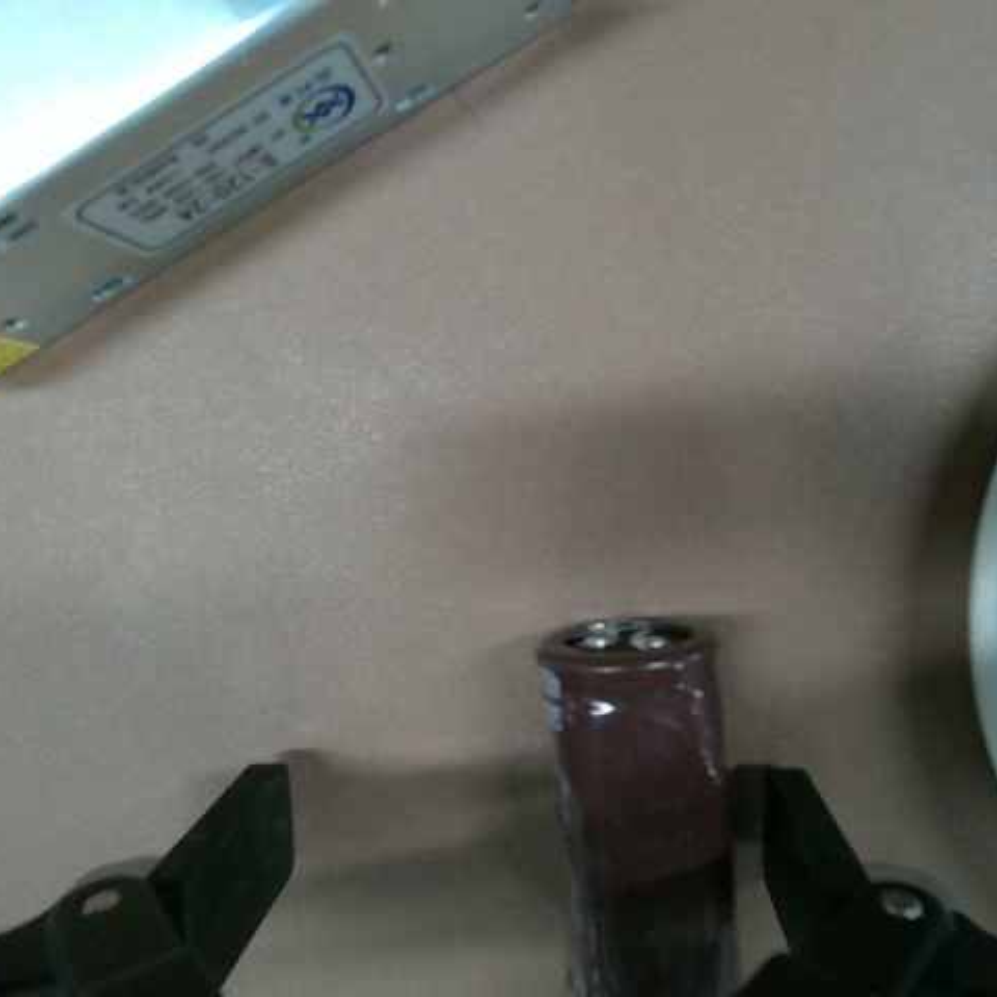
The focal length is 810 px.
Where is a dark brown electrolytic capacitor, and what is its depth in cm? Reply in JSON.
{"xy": [634, 811], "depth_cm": 12.5}
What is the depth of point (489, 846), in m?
0.152
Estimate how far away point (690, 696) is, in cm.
12.6
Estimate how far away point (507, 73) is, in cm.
14.2
